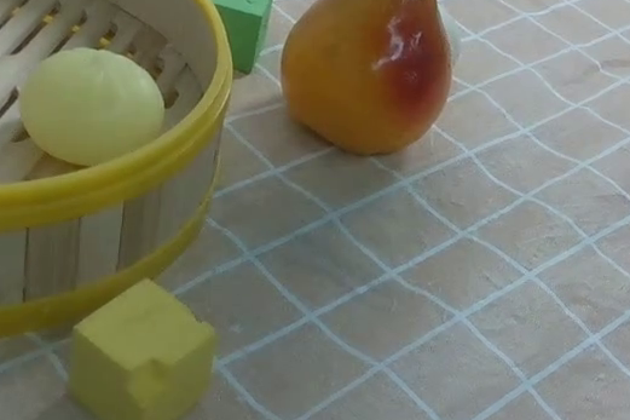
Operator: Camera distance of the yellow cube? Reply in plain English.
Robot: 36.4 centimetres, roughly.
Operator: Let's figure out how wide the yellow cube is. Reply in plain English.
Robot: Just about 5.2 centimetres.
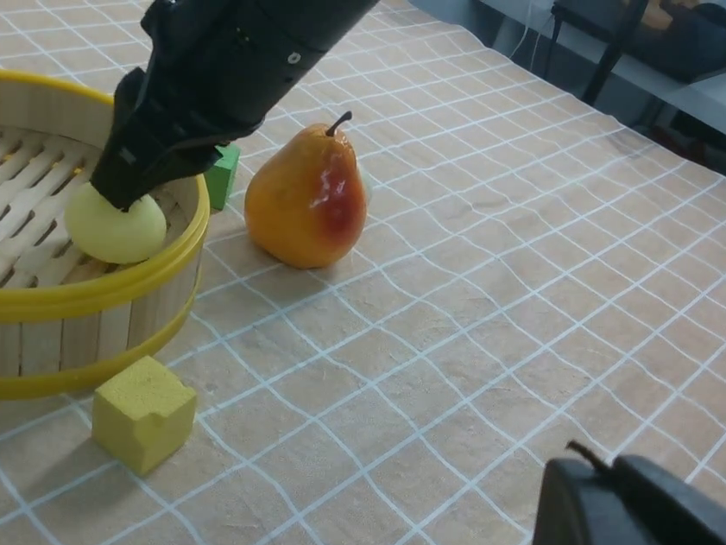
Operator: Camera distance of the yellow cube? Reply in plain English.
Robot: 36.7 centimetres, roughly.
